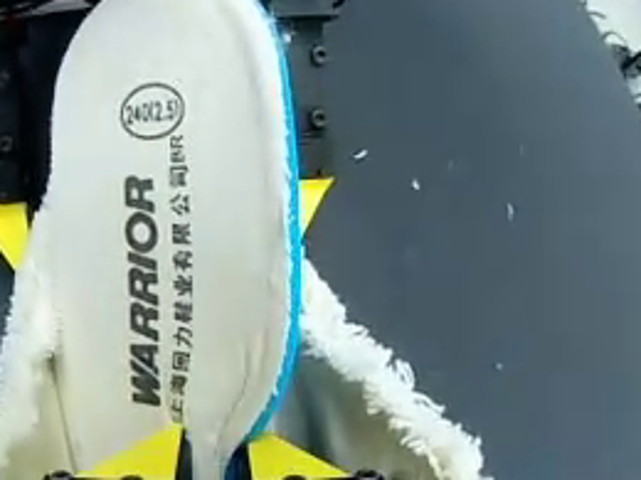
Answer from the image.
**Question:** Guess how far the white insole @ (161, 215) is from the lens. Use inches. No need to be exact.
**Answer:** About 4 inches from the camera.

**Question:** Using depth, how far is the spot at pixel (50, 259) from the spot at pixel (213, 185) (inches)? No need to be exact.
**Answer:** Around 2 inches, point to point.

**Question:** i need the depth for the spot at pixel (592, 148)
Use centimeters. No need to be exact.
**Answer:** The depth is 26 centimeters.

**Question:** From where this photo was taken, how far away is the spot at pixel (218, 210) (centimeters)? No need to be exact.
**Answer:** Its depth is about 10 centimeters.

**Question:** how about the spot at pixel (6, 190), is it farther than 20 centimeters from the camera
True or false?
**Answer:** false

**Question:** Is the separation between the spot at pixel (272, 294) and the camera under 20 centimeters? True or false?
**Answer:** true

